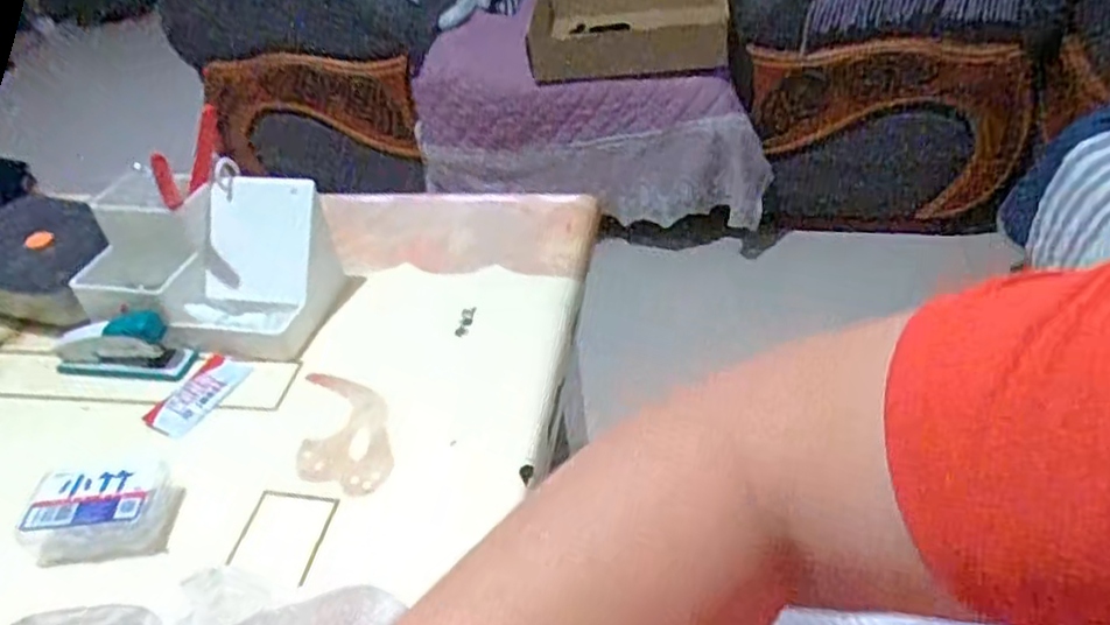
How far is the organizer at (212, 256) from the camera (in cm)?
67.3
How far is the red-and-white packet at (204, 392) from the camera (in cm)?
62.1
